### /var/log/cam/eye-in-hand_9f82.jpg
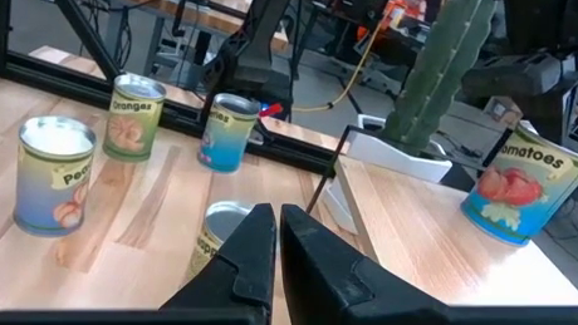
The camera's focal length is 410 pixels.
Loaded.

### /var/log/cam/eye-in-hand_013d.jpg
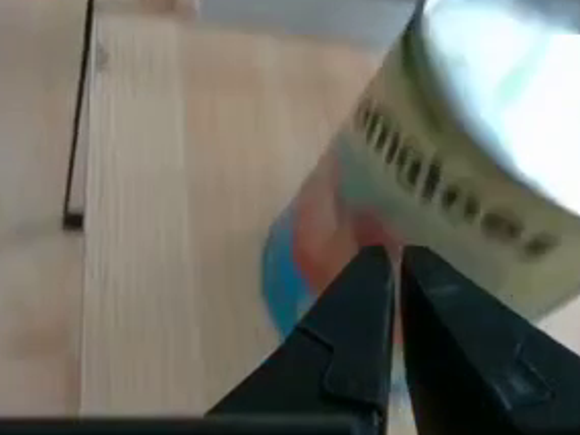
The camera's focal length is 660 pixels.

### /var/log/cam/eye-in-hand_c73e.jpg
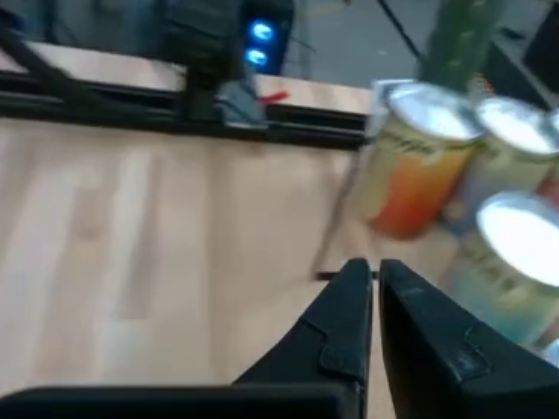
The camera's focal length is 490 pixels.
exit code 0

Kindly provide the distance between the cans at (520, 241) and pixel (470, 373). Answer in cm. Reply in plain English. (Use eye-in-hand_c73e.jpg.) Approximately 20.8 cm.
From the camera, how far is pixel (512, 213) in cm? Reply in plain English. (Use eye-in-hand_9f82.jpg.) 38.7 cm, roughly.
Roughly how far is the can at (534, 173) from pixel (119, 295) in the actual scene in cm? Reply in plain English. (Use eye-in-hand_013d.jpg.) It's about 11.1 cm.
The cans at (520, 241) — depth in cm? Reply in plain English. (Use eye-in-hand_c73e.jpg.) The cans at (520, 241) sits about 24.2 cm away.
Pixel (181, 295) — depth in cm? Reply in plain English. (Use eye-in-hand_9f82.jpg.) The camera is 6.2 cm from pixel (181, 295).
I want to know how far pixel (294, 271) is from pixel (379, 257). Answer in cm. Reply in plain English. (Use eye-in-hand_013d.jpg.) About 7.1 cm apart.
